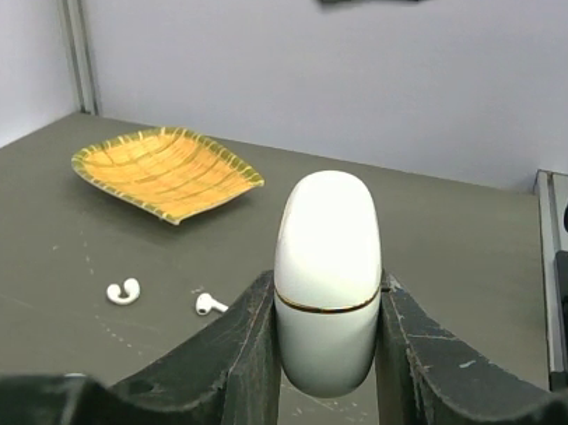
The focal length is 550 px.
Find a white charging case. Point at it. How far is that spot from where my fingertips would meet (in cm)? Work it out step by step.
Where the fingertips would meet: pixel (328, 285), depth ≈ 14.9 cm
White charging case: pixel (328, 263), depth ≈ 10.6 cm
Ahead = object depth - fingertip depth = 10.6 - 14.9 = -4.3 cm
Right of the fingertips ≈ 0.0 cm
Down from the fingertips ≈ -1.0 cm
Straight-line distance = √(ahead² + right² + down²) = √((-4.3)² + 0.0² + (-1.0)²) = 4.4 cm
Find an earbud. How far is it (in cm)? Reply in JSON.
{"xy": [207, 304], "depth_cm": 47.7}
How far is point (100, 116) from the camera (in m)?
0.93
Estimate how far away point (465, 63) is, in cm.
72.2
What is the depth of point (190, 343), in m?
0.10
